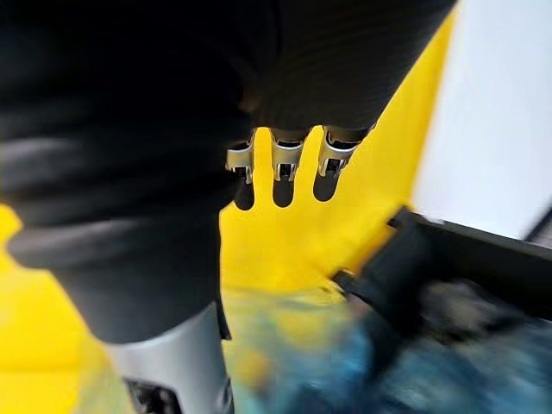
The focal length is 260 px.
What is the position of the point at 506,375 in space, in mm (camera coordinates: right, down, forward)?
(193, 129, 207)

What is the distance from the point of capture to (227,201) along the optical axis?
0.062 m

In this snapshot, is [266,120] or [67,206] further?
[266,120]

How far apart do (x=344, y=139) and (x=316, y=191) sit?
6.2cm

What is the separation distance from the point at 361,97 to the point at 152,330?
0.077 metres

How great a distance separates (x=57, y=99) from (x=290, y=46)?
0.136 feet

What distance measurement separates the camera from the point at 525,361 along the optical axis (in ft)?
0.677

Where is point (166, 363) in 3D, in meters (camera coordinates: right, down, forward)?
(-0.023, 0.034, 0.060)

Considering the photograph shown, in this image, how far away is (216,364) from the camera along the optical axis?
0.068m

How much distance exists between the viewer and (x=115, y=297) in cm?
5.3

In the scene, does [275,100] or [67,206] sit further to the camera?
[275,100]

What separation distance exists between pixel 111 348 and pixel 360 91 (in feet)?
0.283

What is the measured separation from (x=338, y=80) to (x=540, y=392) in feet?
0.913

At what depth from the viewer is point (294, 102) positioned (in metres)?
0.070

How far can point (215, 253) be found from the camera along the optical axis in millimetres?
64

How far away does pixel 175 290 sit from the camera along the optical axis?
0.187ft

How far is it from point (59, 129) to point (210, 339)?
0.054 metres

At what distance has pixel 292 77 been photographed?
6.0cm

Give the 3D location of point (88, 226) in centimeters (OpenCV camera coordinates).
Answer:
(-3.2, 0.2, 4.6)

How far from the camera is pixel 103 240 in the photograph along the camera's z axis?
0.047m
